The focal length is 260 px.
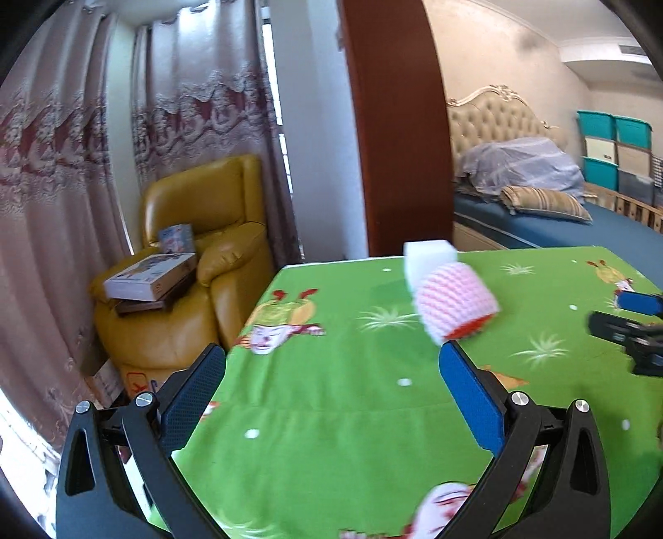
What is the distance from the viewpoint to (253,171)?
1.374 meters

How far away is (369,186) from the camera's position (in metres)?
0.654

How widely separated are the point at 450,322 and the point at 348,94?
0.670 metres

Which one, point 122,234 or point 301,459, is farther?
point 122,234

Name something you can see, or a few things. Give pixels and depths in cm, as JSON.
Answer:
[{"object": "mustard-yellow leather armchair", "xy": [207, 249], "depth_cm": 91.6}]

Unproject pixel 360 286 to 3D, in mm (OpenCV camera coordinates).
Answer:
(41, 19, 389)

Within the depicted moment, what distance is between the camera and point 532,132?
1634 mm

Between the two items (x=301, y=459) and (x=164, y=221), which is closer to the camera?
(x=301, y=459)

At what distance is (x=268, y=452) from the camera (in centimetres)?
16.5

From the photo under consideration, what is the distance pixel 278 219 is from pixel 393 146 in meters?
1.165

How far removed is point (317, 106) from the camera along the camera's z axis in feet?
3.995

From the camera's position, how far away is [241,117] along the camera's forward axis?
1381mm

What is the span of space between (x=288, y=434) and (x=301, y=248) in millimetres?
1430

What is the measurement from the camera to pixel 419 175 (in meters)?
0.652

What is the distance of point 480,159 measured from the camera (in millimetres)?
1368

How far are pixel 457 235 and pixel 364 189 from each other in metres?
1.233

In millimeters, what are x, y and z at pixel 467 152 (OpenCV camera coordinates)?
(946, -857, 1483)

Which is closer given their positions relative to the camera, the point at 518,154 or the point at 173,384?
the point at 173,384
